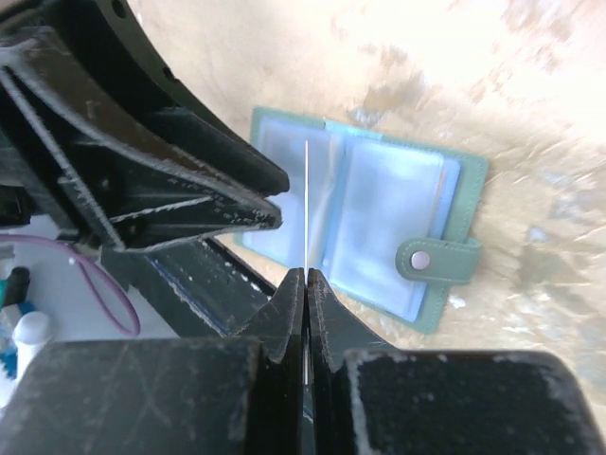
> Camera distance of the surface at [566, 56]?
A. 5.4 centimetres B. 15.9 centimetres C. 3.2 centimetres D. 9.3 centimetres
B.
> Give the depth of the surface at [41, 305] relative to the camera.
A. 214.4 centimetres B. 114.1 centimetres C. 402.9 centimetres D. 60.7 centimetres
D.
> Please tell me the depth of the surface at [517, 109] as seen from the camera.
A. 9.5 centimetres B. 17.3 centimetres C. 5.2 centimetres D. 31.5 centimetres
B.
